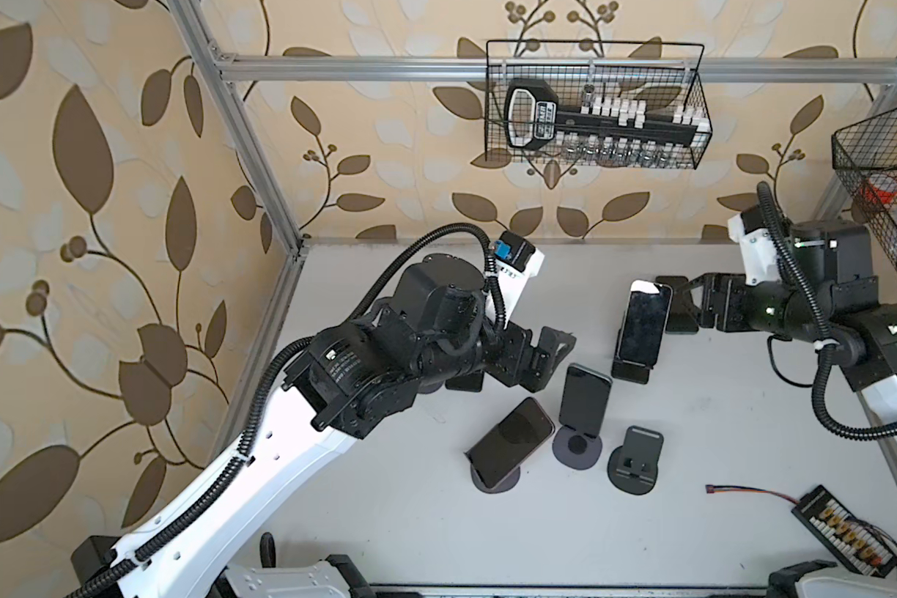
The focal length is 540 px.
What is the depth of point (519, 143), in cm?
91.4
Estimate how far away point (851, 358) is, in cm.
46.9
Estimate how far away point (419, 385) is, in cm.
44.9
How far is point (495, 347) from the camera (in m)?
0.560
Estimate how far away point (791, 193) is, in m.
1.161
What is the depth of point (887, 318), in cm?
47.0
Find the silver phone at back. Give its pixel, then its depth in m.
(640, 342), 0.954 m
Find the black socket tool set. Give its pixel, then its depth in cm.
(535, 119), 86.3 cm
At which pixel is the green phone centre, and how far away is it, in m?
(588, 391), 0.797 m
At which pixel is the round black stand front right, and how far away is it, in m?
(625, 468), 0.845 m
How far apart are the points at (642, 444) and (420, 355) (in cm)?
50.8
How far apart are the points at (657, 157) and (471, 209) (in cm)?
45.3
